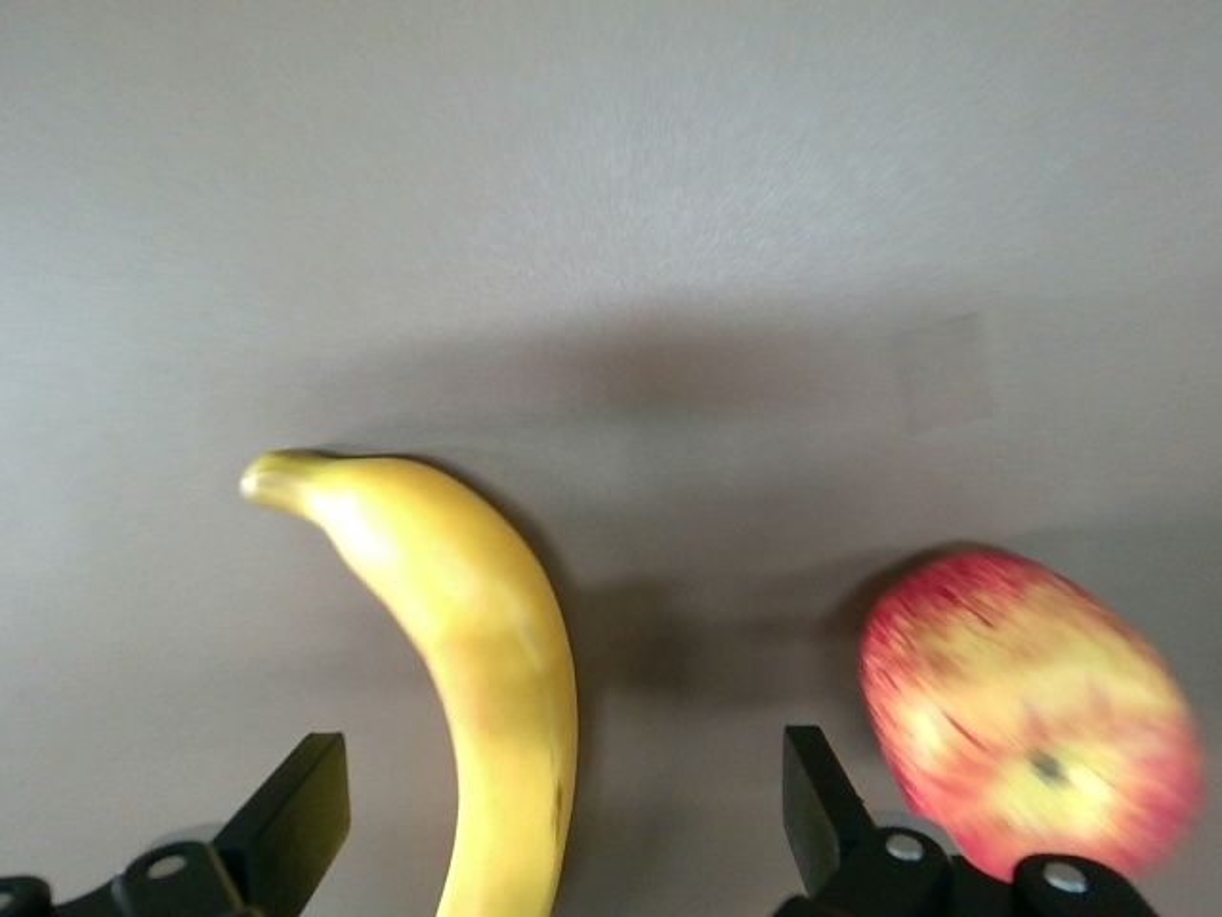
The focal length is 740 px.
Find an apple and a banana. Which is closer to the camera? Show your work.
Apple: pixel (1032, 736), depth ~ 15.6 cm
Banana: pixel (478, 612), depth ~ 19.2 cm
Comparison: 15.6 < 19.2
Closer: apple
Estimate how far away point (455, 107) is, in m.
0.193
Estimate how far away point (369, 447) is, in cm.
21.8
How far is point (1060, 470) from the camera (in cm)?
20.1
